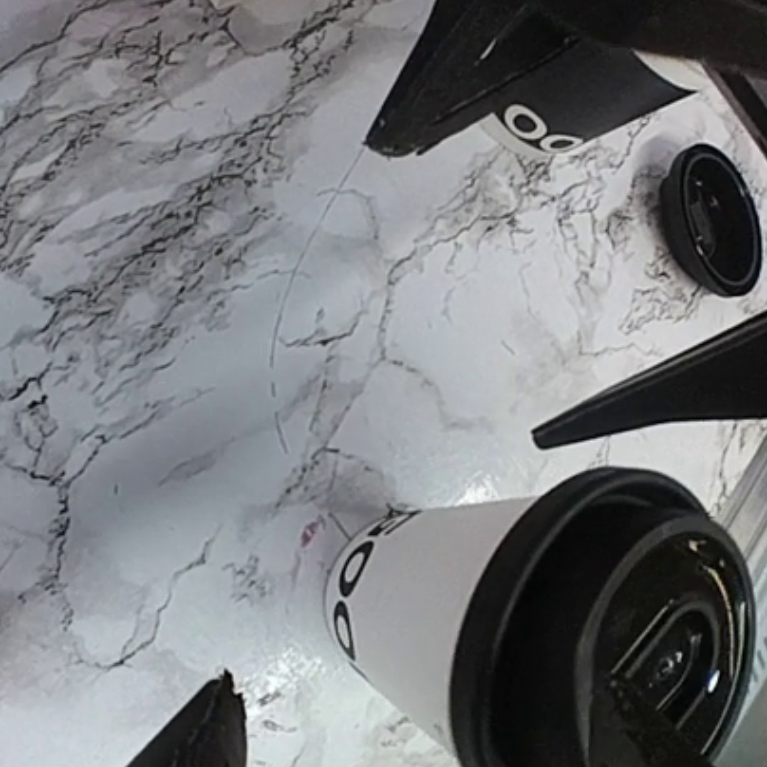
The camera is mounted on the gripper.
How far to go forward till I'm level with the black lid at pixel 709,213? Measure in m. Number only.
0.298
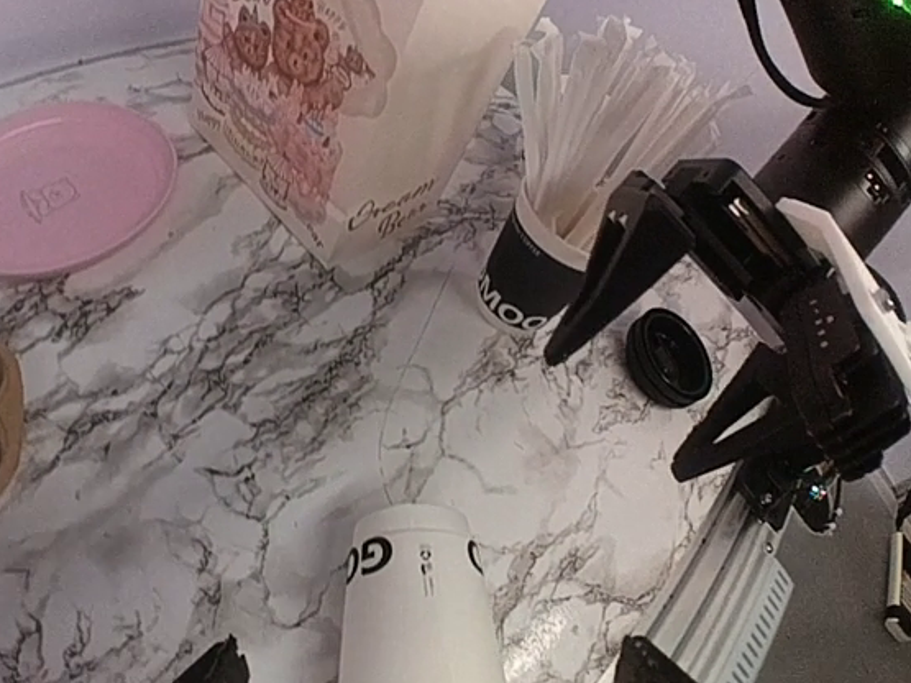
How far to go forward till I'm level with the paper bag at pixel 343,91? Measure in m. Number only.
0.277
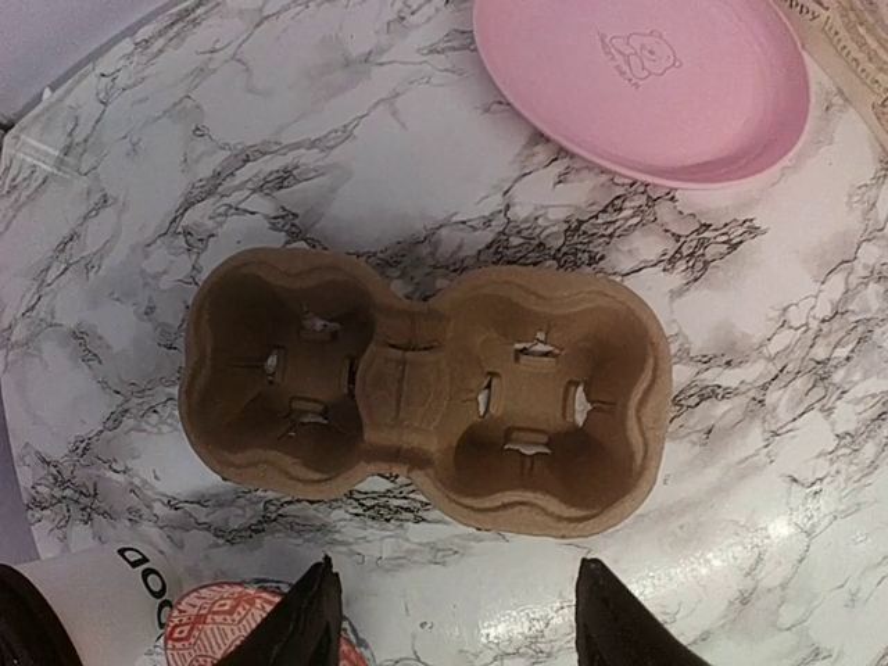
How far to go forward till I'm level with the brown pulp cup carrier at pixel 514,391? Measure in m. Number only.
0.126
